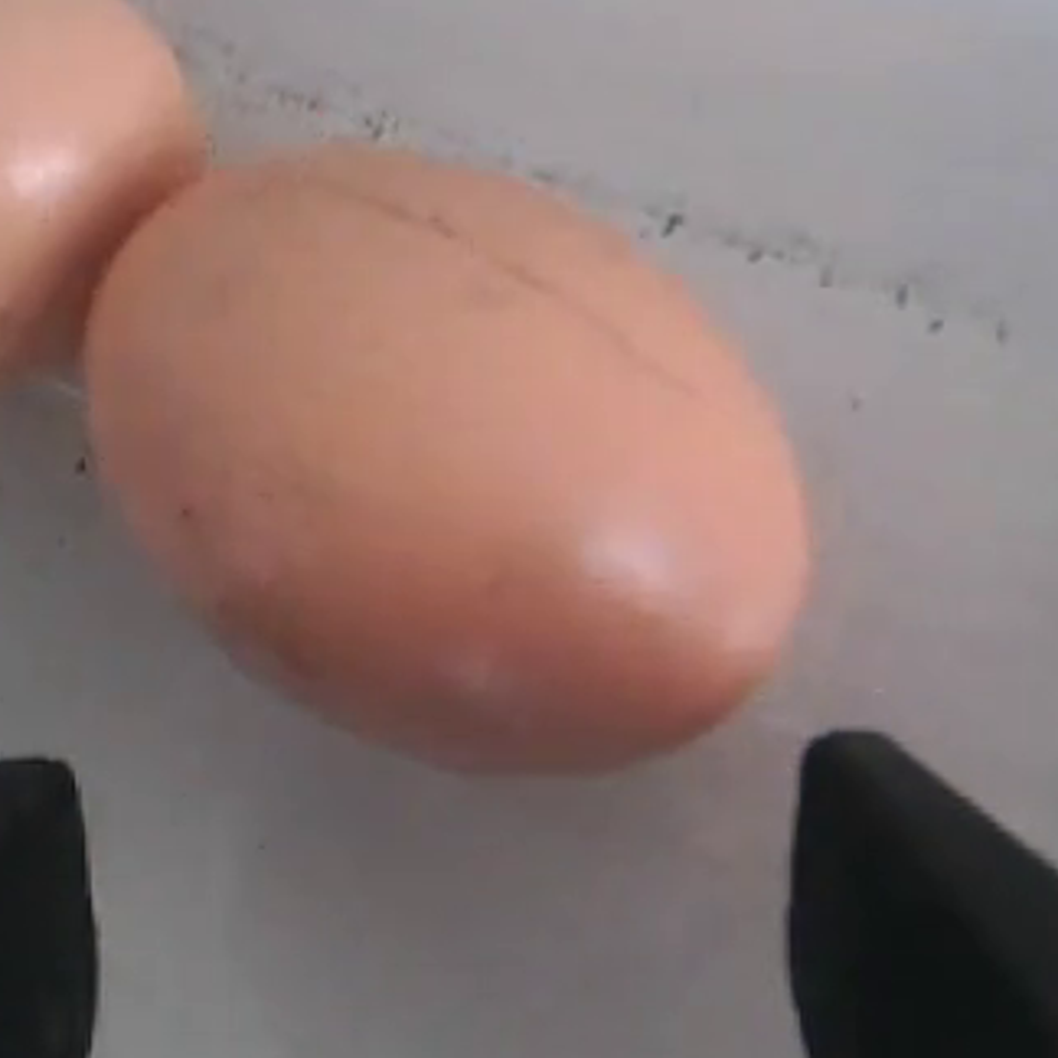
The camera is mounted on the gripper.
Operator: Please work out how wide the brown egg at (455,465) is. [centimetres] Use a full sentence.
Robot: Width-wise, the brown egg at (455,465) comes in at 5.3 cm.
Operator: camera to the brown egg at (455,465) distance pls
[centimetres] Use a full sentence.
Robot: Relative to the camera, the brown egg at (455,465) sits at a depth of 10.4 cm.
